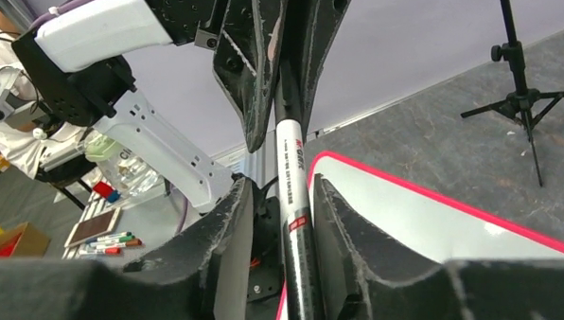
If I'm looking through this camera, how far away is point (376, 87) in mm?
862
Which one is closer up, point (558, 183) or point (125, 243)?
point (558, 183)
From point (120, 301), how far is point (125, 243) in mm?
925
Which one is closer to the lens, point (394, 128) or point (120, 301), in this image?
point (120, 301)
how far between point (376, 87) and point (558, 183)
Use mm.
416
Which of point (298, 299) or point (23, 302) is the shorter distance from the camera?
point (23, 302)
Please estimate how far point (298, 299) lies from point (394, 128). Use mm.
668
